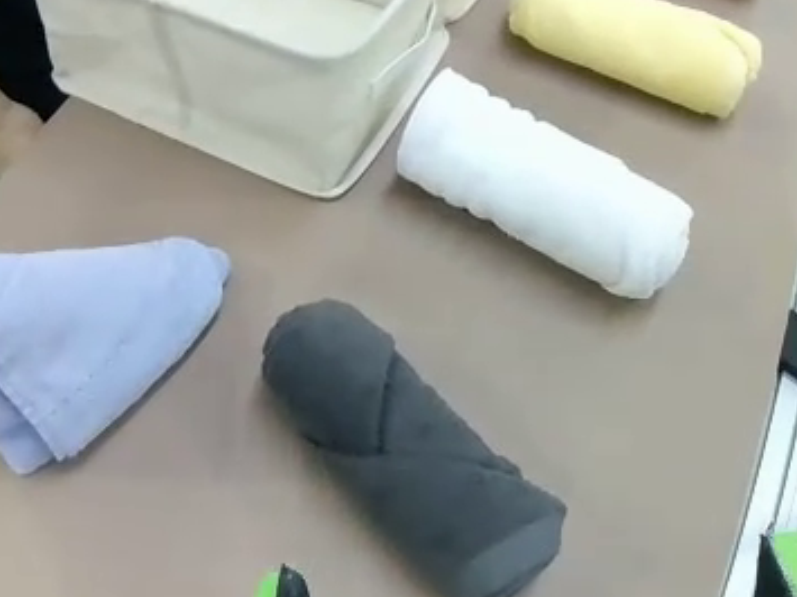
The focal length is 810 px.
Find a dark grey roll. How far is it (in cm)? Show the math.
Pixel: (409, 452)
Edge pixels: (275, 323), (532, 580)
Size in the image = sqrt((532 - 275)^2 + (580 - 323)^2) = 363 px
True size ≈ 20.8 cm
Distance from the camera = focal length * true size / size in the image = 810 * 20.8 / 363 = 46.4 cm
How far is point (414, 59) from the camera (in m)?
0.59
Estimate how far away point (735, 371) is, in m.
0.58
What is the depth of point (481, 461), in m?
0.44
